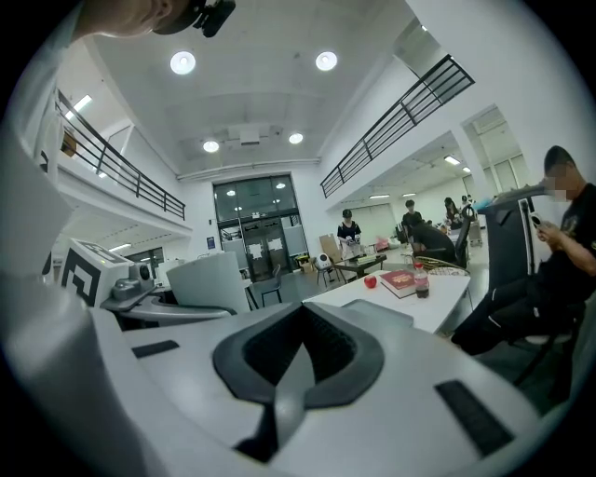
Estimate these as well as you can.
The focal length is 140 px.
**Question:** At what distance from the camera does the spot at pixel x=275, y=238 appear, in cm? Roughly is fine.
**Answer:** It's 589 cm away.

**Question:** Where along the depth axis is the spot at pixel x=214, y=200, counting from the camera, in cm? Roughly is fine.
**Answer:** 537 cm.

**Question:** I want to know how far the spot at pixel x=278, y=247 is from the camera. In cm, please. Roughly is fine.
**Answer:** Its depth is about 588 cm.

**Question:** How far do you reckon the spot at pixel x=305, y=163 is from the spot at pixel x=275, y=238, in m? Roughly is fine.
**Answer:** Around 3.83 m, point to point.

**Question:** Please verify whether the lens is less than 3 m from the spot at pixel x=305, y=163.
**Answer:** no

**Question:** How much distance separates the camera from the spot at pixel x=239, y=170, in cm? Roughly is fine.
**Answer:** 544 cm.

